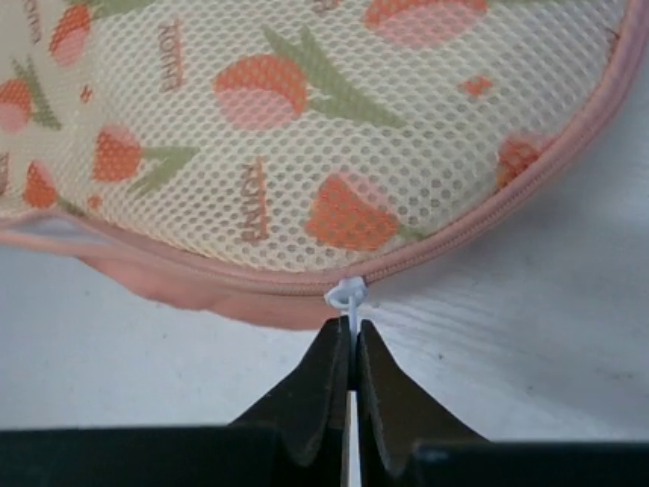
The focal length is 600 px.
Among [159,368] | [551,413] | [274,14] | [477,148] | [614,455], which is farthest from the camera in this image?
[159,368]

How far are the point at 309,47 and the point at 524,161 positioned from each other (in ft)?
0.224

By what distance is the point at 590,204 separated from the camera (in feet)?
0.635

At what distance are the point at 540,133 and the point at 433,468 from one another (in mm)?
132

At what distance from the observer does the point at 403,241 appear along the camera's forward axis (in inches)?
5.90

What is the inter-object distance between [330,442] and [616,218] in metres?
0.150

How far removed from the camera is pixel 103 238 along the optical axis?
7.53 inches

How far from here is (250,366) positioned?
27.1 cm

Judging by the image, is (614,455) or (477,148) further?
(477,148)

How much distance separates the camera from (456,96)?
15.2 centimetres

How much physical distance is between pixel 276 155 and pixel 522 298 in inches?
4.05

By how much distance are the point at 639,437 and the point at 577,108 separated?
0.112 m

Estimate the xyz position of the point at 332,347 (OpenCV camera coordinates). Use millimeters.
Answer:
(1, 22, 122)

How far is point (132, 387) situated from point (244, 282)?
18.2 cm

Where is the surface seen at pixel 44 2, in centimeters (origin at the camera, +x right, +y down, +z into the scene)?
(-10.4, -8.9, 22.6)

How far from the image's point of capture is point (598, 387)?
0.194 meters

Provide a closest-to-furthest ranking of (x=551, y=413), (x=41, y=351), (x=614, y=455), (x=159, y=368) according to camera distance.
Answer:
(x=614, y=455) < (x=551, y=413) < (x=159, y=368) < (x=41, y=351)

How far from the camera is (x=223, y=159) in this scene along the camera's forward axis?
0.556ft

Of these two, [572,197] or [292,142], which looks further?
[572,197]

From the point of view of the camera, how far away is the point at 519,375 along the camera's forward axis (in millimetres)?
207

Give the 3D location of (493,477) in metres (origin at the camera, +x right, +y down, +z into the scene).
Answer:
(0.009, 0.013, 0.032)

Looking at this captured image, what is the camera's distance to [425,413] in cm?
8.7

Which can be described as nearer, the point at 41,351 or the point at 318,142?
the point at 318,142
